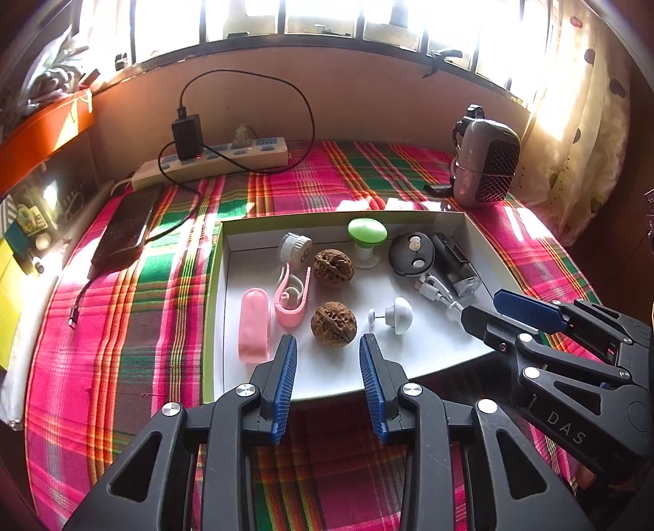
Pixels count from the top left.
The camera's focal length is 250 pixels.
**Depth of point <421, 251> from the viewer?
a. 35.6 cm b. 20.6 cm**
b.

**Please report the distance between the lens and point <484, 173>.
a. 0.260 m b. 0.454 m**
a.

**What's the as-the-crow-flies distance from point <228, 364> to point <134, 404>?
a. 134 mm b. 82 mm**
b.

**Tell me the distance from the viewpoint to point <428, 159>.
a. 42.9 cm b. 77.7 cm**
a.

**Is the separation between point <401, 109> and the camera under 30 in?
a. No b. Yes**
b.

